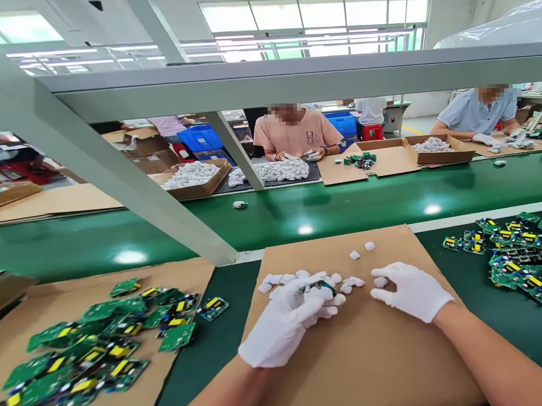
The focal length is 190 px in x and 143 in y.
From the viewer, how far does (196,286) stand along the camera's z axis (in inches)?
20.35

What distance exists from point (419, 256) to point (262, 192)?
2.271 feet

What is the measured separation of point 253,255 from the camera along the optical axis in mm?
542

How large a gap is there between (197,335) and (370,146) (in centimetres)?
145.5

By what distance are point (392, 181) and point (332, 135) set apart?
64.3 centimetres

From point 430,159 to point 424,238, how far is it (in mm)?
560

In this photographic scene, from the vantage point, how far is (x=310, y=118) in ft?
3.724

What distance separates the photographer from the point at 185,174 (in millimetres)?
1151

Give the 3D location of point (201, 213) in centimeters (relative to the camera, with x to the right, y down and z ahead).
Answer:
(-23.2, 5.2, 88.7)

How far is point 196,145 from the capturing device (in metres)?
3.849

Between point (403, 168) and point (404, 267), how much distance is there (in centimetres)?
62.5

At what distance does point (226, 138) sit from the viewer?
74.9 cm

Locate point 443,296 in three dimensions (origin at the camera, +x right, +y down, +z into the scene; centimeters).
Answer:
(24.2, 19.1, 20.7)

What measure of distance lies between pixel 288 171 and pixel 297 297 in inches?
28.73

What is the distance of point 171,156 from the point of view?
4.615 m

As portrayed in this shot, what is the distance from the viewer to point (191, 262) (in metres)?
0.600

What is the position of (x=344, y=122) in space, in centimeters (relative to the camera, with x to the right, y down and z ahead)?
(101.6, -159.3, 267.7)

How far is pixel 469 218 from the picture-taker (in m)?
0.357
